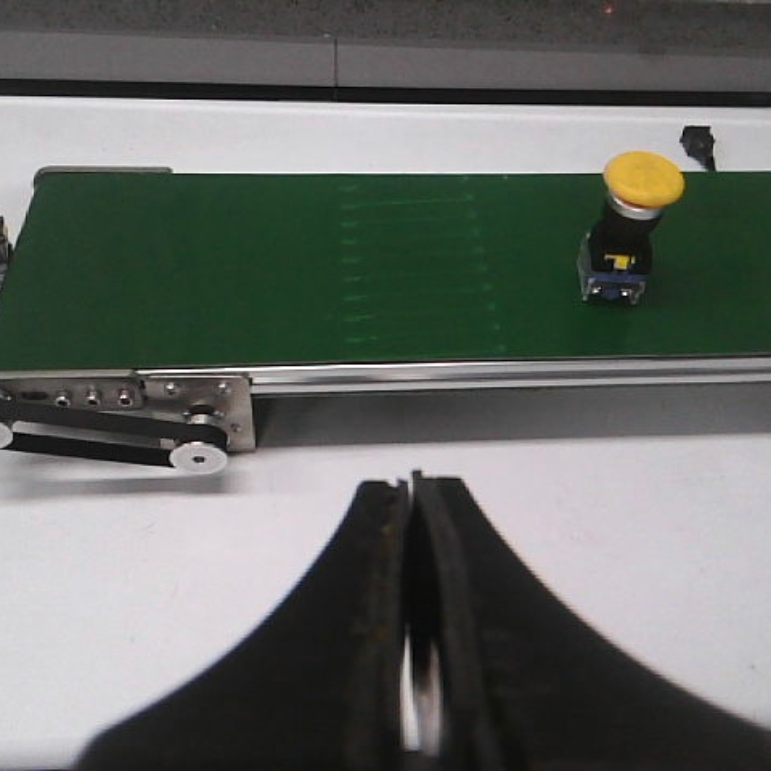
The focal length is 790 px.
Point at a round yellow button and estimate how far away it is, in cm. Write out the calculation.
Pixel: (641, 177)
Opposite edges: (606, 179), (683, 179)
Span in pixels = 683 - 606 = 77 px
True span ~ 3.6 cm
Distance from the camera = focal length * true span / span in pixels = 790 * 3.6 / 77 = 36.9 cm
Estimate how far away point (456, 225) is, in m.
0.456
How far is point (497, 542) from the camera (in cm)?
9.9
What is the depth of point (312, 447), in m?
0.436
